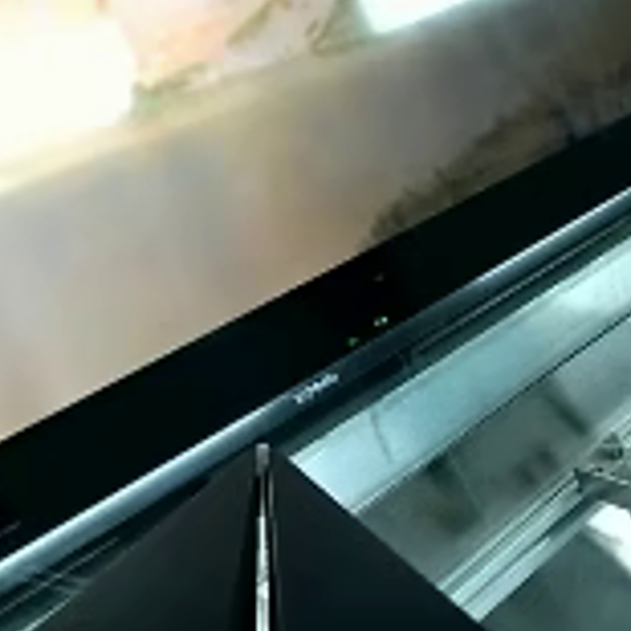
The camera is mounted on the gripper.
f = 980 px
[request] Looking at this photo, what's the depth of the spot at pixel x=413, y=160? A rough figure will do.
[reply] 535 millimetres
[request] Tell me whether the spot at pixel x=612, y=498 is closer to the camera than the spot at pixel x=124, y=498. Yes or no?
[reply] no
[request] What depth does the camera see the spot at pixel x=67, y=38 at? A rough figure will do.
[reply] 430 millimetres
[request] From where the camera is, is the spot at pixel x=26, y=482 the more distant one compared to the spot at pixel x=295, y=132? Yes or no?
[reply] no
